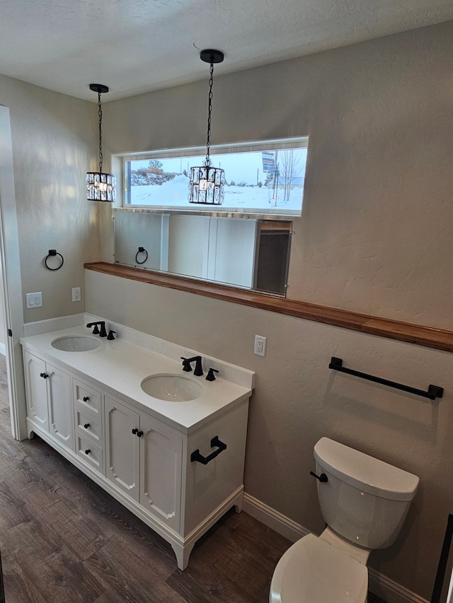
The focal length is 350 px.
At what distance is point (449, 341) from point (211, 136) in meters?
1.66

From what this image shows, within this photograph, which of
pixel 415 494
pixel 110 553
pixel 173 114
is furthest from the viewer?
pixel 173 114

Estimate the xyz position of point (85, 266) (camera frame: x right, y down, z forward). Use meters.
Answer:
(-1.13, -0.29, 2.86)

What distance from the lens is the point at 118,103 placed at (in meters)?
2.59

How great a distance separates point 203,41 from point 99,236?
69.2 inches

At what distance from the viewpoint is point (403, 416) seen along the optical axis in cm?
153

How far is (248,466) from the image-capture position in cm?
211

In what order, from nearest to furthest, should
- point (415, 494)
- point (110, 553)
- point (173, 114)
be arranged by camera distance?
point (415, 494)
point (110, 553)
point (173, 114)

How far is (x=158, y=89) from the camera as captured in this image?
2314mm

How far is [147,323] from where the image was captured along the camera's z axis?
2.48 meters

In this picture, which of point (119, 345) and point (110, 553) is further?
point (119, 345)

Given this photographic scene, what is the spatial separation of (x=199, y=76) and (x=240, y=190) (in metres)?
0.69

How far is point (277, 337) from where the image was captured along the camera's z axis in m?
1.86

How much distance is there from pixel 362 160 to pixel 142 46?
3.92 ft

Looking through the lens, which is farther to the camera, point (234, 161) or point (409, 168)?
point (234, 161)

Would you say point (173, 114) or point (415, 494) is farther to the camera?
point (173, 114)

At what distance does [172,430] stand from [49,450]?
1.46m

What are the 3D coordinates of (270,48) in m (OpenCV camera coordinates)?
(0.21, -1.19, 1.67)

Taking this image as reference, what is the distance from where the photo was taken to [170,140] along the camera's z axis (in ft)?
7.61

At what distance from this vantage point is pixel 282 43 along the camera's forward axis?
1.61 metres

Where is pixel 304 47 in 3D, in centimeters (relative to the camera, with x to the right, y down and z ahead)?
(36, -118, 164)

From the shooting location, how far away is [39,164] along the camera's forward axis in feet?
8.04

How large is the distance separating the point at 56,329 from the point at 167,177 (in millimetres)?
1433
